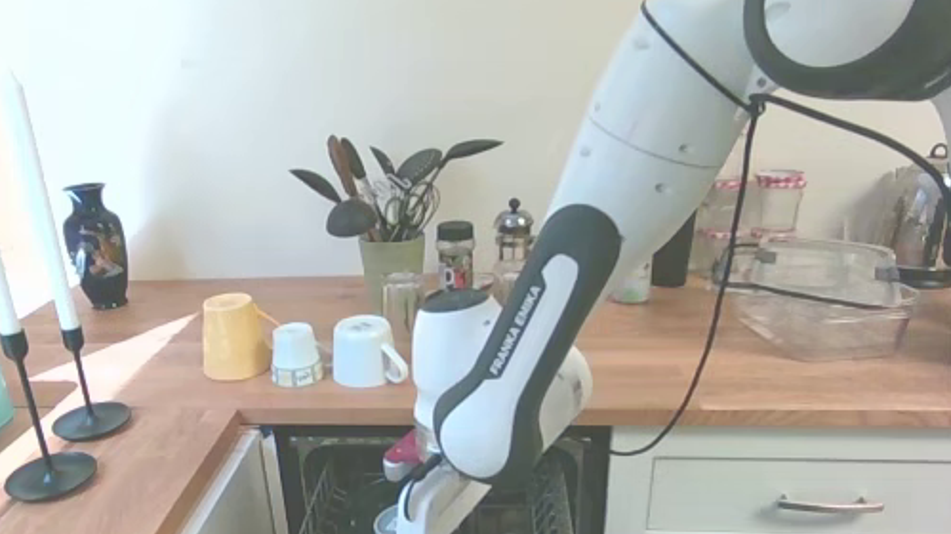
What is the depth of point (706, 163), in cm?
55.3
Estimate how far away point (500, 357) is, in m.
0.62
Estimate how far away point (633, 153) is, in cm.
55.2
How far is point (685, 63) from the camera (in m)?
0.52
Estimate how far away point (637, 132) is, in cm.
54.5
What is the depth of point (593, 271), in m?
0.56
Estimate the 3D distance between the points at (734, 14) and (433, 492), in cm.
47.9
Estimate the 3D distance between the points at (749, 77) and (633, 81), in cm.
7.5
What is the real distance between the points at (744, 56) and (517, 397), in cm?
28.9
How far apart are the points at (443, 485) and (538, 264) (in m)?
0.28
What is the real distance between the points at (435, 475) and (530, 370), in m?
0.22
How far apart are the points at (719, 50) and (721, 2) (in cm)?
3.0
